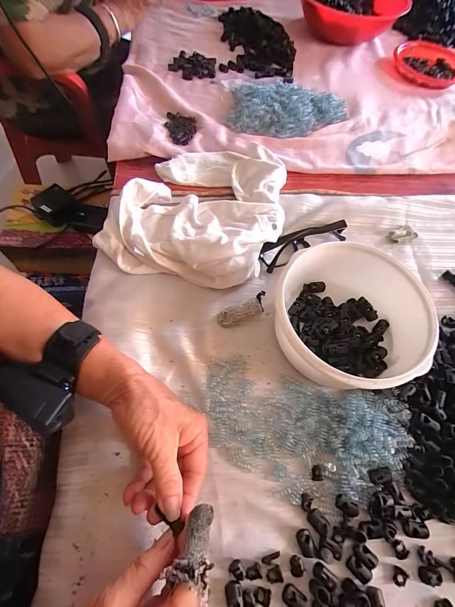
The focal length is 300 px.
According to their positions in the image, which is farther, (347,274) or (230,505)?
(347,274)

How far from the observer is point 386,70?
27.29 inches

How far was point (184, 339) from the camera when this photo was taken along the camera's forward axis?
358 millimetres

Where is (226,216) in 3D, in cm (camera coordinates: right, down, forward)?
(-0.2, -11.7, 40.9)

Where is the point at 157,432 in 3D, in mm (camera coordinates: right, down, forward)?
(-57, 105, 248)

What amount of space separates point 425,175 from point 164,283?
47.8 centimetres

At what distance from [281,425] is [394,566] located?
14.9 centimetres

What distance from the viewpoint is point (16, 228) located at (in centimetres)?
78.8

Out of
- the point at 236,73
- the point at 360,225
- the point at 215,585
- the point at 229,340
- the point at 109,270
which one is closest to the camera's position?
the point at 215,585

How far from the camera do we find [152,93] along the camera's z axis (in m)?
0.582

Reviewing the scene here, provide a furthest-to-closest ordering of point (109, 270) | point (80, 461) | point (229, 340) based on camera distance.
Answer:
point (109, 270)
point (229, 340)
point (80, 461)

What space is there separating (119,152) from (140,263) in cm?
23.7

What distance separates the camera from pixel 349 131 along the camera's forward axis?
0.566 metres

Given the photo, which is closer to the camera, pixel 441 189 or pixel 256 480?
pixel 256 480

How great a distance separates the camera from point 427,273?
0.421 meters

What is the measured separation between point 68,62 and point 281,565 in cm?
95.0

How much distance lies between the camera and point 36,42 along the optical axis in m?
0.634

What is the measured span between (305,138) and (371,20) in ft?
1.481

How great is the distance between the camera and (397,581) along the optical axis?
10.42 inches

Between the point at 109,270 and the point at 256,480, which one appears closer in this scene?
the point at 256,480

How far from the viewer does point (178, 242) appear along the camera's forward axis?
373 millimetres

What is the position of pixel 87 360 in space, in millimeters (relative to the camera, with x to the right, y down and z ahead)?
(-126, 51, 271)

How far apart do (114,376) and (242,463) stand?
15.3cm
